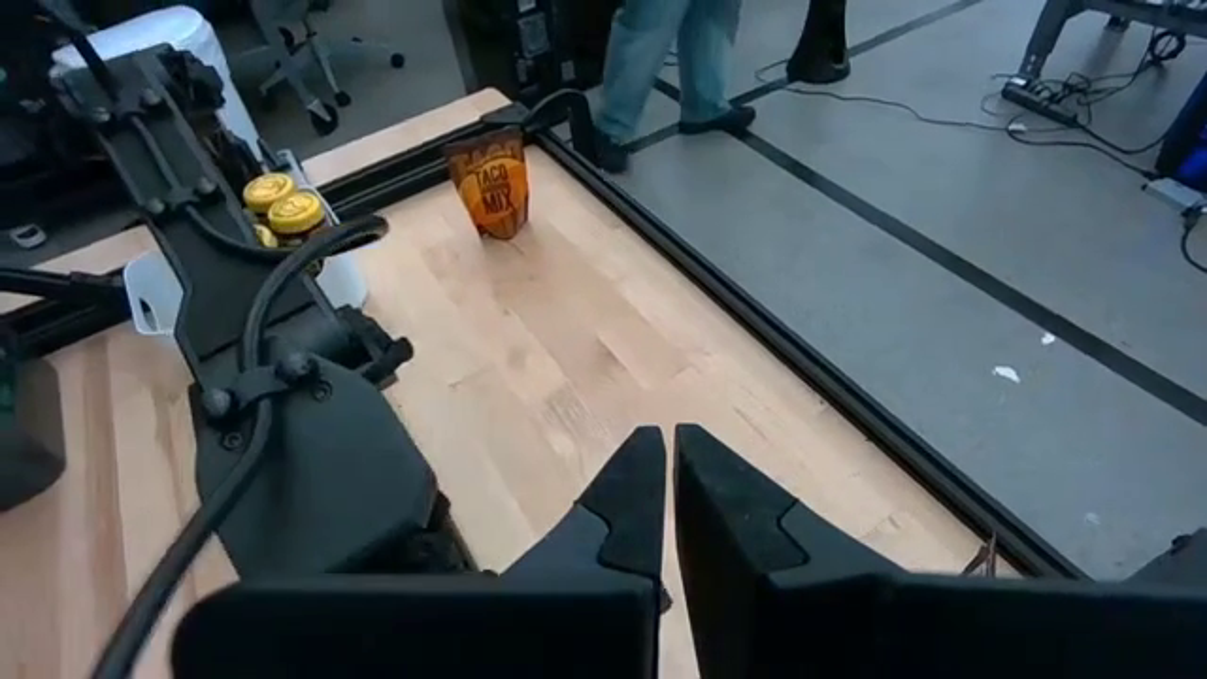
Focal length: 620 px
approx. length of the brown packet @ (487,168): 115 mm
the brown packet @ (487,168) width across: 70 mm
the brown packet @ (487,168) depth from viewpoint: 623 mm
